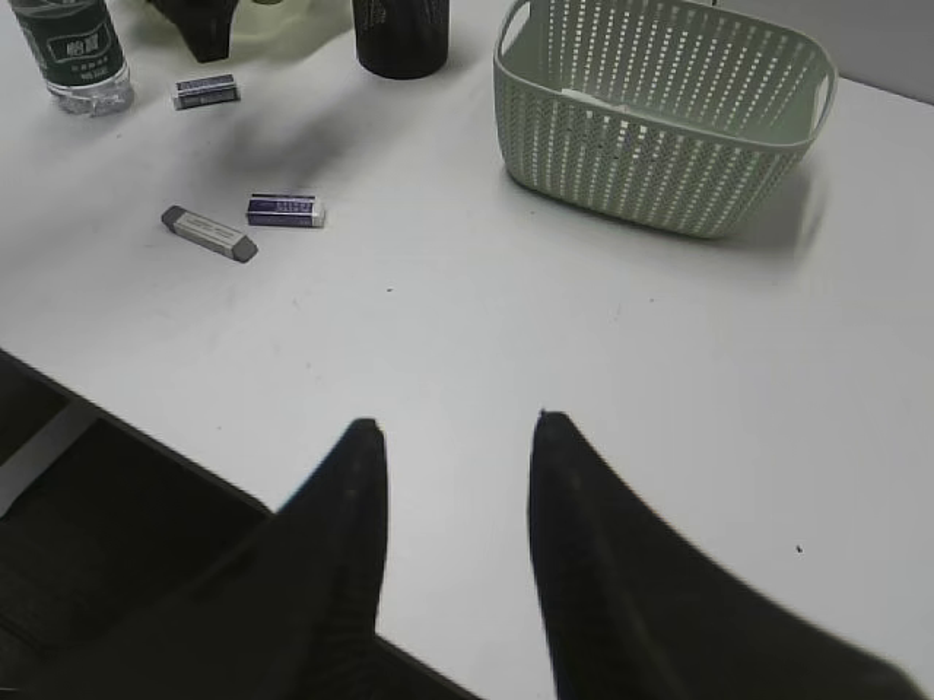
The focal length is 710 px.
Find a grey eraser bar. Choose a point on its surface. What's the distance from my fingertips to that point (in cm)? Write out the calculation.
Where the fingertips would meet: pixel (463, 474), depth ≈ 12.1 cm
Grey eraser bar: pixel (215, 236), depth ≈ 45.5 cm
Ahead = object depth - fingertip depth = 45.5 - 12.1 = 33.4 cm
Right of the fingertips ≈ -16.0 cm
Down from the fingertips ≈ -8.0 cm
Distance = sqrt(ahead^2 + right^2 + down^2) = sqrt(33.4^2 + (-16.0)^2 + (-8.0)^2) = 37.9 cm
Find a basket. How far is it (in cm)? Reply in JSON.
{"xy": [727, 83], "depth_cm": 52.9}
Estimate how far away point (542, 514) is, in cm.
10.8
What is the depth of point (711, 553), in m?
0.349
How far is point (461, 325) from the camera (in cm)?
43.0
